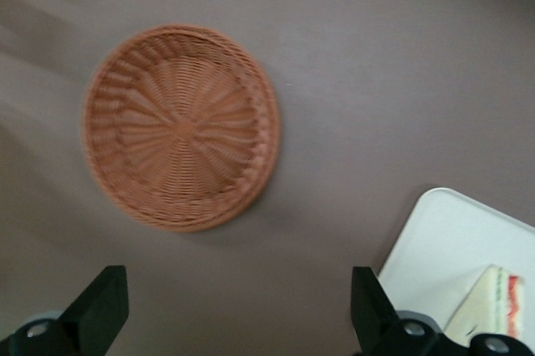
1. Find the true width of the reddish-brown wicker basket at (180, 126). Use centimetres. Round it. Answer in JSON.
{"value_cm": 29}
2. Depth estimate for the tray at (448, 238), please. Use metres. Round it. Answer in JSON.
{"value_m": 0.56}
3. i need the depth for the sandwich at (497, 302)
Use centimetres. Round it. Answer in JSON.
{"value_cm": 55}
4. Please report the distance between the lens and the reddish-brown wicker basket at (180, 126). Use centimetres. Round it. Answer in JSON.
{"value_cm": 59}
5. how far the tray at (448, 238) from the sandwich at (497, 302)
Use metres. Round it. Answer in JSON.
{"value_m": 0.11}
